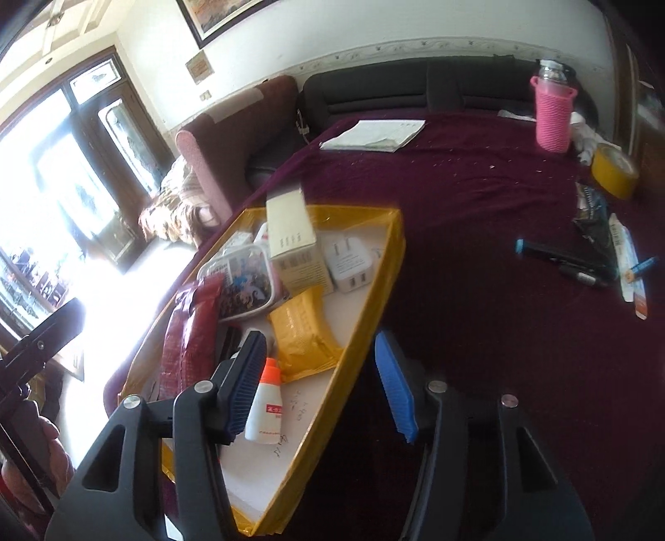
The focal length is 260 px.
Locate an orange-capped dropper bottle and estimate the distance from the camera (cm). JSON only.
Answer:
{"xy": [265, 407], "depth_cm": 16.7}

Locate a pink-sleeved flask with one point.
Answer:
[552, 116]

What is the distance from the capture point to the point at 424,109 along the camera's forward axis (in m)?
1.066

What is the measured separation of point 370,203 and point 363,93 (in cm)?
127.9

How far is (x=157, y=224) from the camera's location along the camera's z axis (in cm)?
193.8

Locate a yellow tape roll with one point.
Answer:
(613,169)

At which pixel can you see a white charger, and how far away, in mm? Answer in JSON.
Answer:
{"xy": [349, 262], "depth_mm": 240}

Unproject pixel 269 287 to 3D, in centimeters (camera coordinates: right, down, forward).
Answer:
(-4.5, 1.3, 23.2)

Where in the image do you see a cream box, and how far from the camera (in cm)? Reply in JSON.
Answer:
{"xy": [291, 236], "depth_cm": 21.8}

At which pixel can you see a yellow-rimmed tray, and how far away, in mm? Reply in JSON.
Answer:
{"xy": [373, 287], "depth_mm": 196}

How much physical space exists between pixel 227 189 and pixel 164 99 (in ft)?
6.783

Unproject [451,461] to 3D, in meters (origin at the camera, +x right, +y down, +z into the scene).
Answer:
(0.032, 0.046, 0.044)

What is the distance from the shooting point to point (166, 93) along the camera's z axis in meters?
1.903

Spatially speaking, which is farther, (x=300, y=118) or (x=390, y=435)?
(x=300, y=118)

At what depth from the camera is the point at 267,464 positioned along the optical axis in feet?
0.520

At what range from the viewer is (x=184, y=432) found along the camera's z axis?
0.053 meters

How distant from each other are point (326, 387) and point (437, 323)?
10.7 centimetres

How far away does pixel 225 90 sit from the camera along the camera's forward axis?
173.2cm

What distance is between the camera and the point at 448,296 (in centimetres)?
21.1

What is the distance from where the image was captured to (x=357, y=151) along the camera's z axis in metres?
0.463

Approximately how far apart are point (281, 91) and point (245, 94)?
0.929 ft

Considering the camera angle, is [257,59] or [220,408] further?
[257,59]

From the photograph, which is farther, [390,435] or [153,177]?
[153,177]
